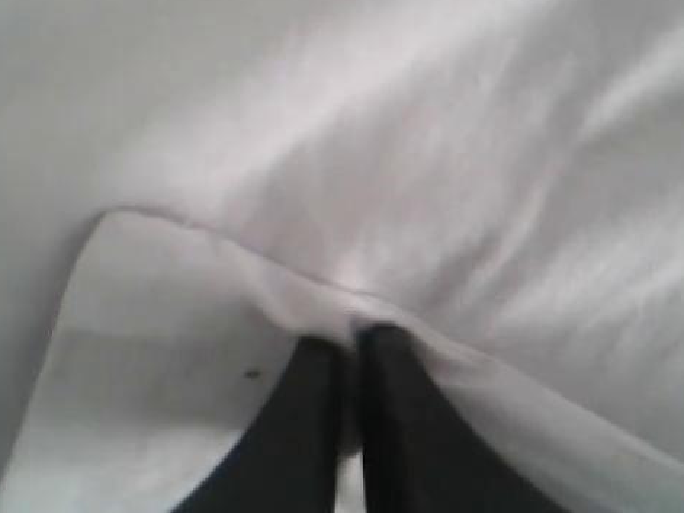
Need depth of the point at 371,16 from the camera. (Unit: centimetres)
9.7 centimetres

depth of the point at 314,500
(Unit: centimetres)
7.4 centimetres

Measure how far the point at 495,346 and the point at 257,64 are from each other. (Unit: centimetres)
5.6 centimetres

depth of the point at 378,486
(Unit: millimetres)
101 millimetres

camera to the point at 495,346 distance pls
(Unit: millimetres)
112 millimetres

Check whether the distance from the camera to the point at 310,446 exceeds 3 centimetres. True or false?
True

